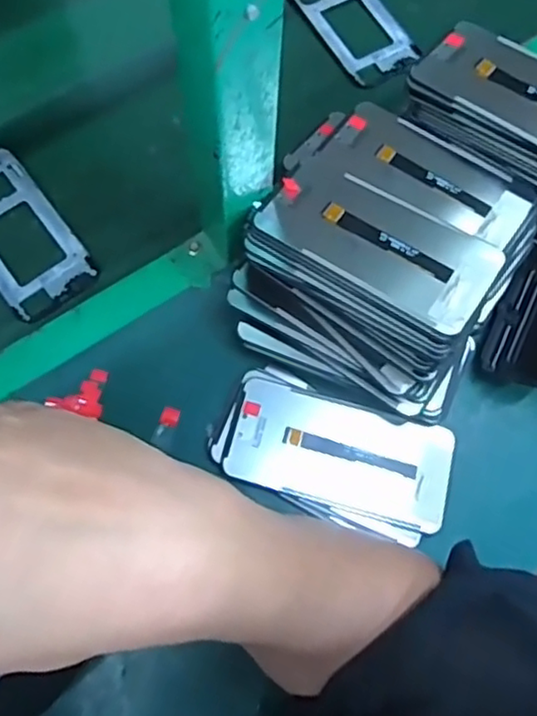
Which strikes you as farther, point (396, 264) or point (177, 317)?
point (177, 317)

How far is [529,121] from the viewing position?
1.479 feet

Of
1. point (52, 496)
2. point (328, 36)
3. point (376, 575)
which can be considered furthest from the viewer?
point (328, 36)

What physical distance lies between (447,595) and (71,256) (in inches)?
14.81

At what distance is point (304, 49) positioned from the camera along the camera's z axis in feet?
1.955

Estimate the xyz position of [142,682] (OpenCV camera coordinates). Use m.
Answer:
(-0.083, 0.207, 0.446)

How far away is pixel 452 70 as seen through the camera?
0.469m

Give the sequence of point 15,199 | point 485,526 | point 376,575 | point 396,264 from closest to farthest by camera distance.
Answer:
point 376,575 < point 396,264 < point 485,526 < point 15,199

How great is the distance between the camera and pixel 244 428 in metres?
0.476

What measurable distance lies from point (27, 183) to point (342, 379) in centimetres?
32.4

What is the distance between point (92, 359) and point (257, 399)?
0.132 metres

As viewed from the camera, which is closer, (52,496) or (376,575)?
(52,496)

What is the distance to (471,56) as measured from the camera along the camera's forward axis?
0.474 m

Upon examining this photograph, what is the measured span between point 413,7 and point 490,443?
1.397 ft

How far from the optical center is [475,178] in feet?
1.563

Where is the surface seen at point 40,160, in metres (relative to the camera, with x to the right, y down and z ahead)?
(-0.207, -0.181, 0.557)

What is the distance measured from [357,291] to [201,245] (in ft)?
0.524

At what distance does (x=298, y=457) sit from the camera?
18.47 inches

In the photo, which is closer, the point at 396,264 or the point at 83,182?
the point at 396,264

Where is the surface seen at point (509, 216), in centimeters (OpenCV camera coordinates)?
(17.4, -10.5, 46.2)

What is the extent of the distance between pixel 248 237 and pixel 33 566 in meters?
0.289

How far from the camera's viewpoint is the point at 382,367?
1.475 feet

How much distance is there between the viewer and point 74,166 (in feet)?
1.842
